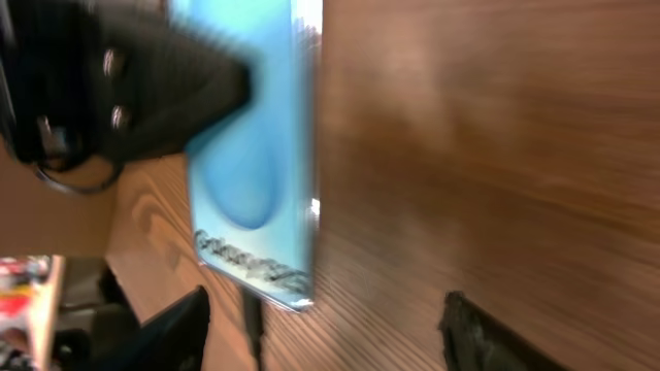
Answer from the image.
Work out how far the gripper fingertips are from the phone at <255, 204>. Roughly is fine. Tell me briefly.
Around 0.04 m to the phone at <255, 204>.

